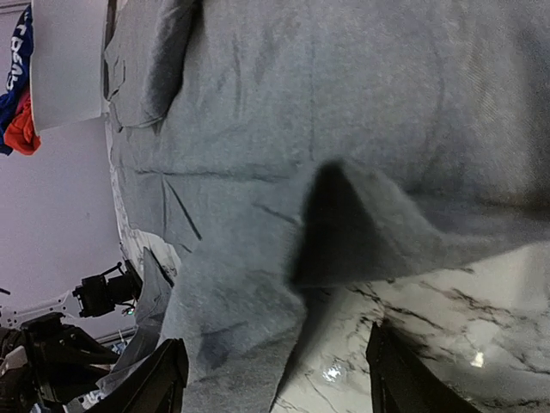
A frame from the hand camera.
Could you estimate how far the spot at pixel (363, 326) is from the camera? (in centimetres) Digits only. 10.4
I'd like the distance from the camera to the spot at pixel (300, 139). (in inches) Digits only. 4.2
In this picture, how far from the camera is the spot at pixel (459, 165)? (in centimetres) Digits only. 6.4
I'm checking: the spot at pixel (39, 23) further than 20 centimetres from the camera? Yes
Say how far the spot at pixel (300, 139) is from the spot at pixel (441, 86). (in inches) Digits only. 2.1
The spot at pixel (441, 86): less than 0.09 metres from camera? Yes
